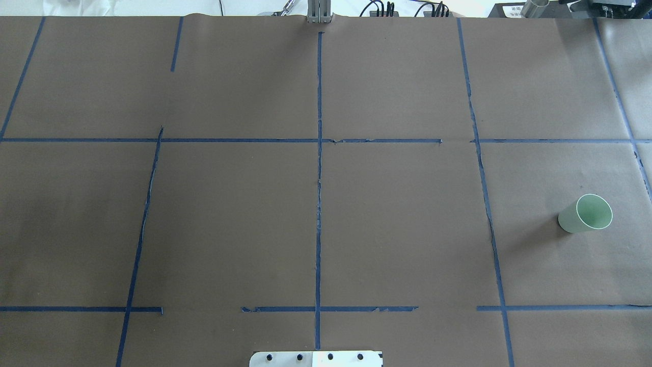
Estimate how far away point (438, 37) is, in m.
1.021
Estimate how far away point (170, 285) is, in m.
0.769
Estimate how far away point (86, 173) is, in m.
0.858
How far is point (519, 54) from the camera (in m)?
0.991
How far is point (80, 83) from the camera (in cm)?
94.4
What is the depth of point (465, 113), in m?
0.933
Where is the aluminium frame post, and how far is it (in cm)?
(319, 11), 99.0 cm
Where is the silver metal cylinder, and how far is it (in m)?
(531, 8), 1.077 m
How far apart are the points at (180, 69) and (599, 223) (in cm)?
109.2
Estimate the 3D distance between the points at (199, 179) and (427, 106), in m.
0.610
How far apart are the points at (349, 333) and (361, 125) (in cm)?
49.6
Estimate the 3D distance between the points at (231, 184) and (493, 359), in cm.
69.0
